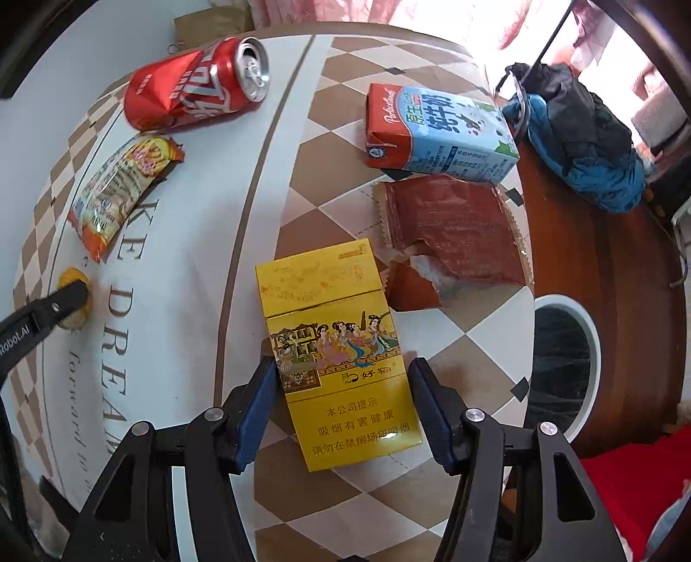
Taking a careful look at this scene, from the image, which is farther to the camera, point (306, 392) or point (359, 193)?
point (359, 193)

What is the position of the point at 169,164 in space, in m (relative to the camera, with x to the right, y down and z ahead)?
(-0.129, -0.095, 0.149)

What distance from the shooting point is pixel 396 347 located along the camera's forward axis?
0.356ft

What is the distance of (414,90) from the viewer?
11.8cm

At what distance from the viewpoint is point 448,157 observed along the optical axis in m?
0.123

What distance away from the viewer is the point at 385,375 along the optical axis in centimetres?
10.6

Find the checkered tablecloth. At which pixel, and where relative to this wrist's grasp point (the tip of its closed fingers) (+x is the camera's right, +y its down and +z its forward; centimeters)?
(328, 172), offset (-1.0, -10.7, 1.5)

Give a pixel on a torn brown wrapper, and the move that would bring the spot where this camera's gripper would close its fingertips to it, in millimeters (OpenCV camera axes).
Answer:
[449, 233], offset (51, -66, -7)

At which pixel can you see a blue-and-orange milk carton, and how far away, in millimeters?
(440, 129), 112 millimeters

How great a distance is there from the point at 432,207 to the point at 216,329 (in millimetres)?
128

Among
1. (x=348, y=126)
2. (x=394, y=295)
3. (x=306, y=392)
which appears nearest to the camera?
(x=306, y=392)

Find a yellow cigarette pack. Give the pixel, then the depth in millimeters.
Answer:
[340, 359], 108 millimeters

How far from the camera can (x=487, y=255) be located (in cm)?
12.1

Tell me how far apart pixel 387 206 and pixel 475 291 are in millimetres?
65

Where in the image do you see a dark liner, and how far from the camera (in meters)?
(561, 368), 0.361 meters

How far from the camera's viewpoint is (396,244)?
0.130 m

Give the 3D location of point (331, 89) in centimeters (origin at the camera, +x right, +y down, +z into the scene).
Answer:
(-0.9, -15.4, 15.9)

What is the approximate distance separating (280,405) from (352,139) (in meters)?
0.160

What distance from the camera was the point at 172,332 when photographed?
12.9 centimetres

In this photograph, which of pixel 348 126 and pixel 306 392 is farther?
pixel 348 126

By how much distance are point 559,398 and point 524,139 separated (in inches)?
32.36

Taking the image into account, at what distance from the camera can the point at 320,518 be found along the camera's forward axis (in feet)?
0.364
